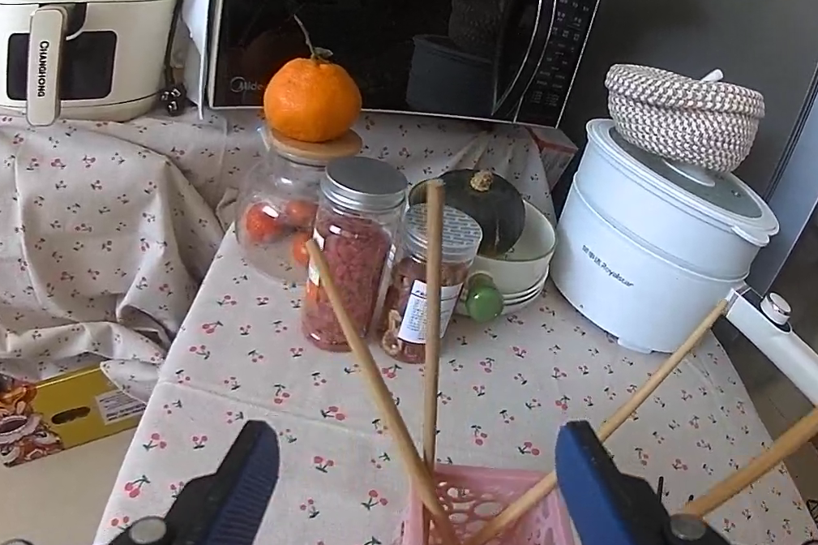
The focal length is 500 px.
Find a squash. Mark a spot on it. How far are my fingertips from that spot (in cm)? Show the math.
Where the fingertips would meet: pixel (414, 433), depth ~ 13.1 cm
Squash: pixel (479, 194), depth ~ 44.6 cm
Forward = object depth - fingertip depth = 44.6 - 13.1 = 31.5 cm
Right of the fingertips ~ 5.9 cm
Down from the fingertips ~ -13.4 cm
Distance = sqrt(forward**2 + right**2 + down**2) = sqrt(31.5**2 + 5.9**2 + (-13.4)**2) = 34.7 cm
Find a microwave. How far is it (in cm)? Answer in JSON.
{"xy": [452, 7], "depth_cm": 46.8}
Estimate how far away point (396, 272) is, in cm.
36.4
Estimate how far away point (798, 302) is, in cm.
67.7
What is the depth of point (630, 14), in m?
0.662
